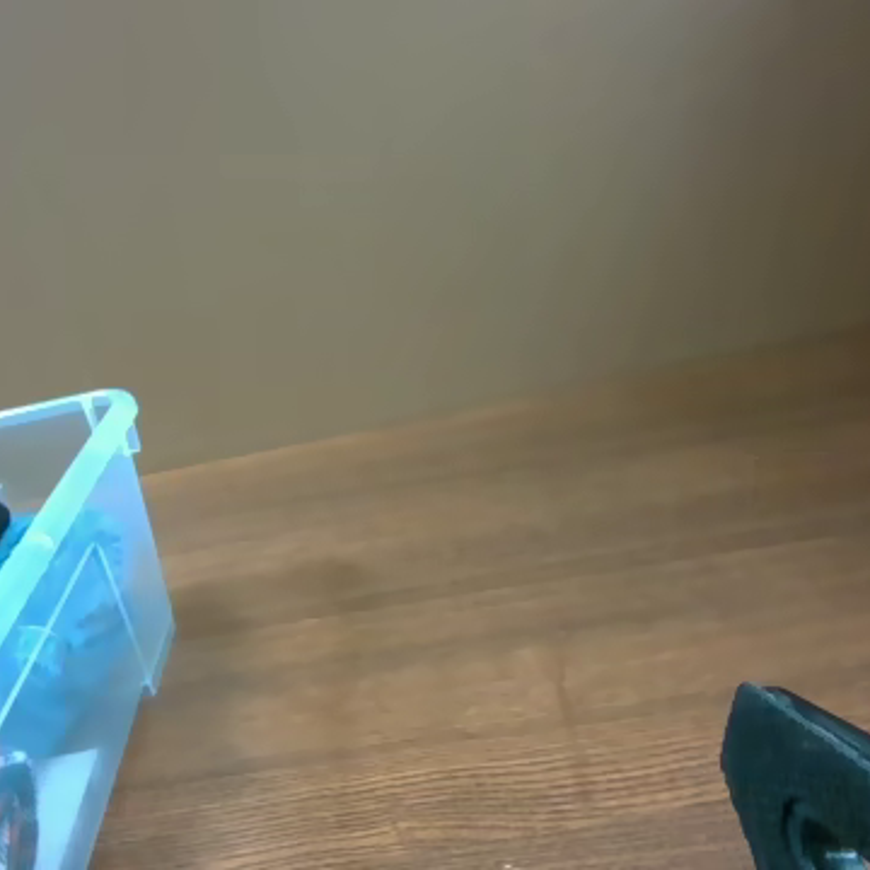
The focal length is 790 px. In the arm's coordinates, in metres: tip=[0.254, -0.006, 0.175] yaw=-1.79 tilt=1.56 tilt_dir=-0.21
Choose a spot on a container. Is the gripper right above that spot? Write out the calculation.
Container: pixel (122, 569)
Where the gripper would land: below the image
Gap right in the image ≈ -0.148 m
Gap up in the image ≈ 0.243 m
Image right, in the arm's axes = (cos(yaw), sin(yaw)) = (cos(-1.79), sin(-1.79)) = (-0.217, -0.976)
Image up, in the arm's axes = (-sin(yaw), cos(yaw)) = (0.976, -0.217)
Move = gap right × image right + gap up × image up = -0.148 × (-0.217, -0.976) + 0.243 × (0.976, -0.217) = (0.269, 0.092) m
New position = tip + move = (0.254, -0.006) + (0.269, 0.092) = (0.523, 0.086) m
Length of the move = √(0.269² + 0.092²) = 0.284 m
Lined up (within 0.02 m)? 0.284 ≥ 0.02, so no
